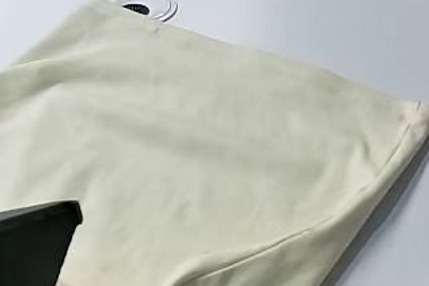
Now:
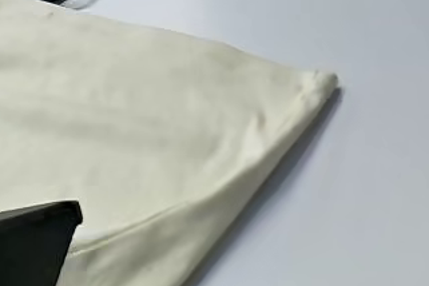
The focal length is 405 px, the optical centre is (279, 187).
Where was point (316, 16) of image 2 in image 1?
[384, 53]
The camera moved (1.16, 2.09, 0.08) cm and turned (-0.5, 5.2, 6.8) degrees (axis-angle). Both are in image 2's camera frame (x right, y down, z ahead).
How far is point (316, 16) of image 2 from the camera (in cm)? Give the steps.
Match in image 1: (384, 53)
Lens distortion: small
With the camera's turn undone = (384, 53) rotated by (0.5, -5.2, -6.8) degrees = (329, 42)
Disparity in y = 42 - 16 = 26 px
Pixels from centre = 42 - 187 = -145 px
Depth = (focal length × move down - pixels from centre × move ahead) / disparity = (405 × 2.09 - (-145) × 0.08) / 26 = (846.45 - (-11.6)) / 26 = 858.05 / 26 = 33.0 cm
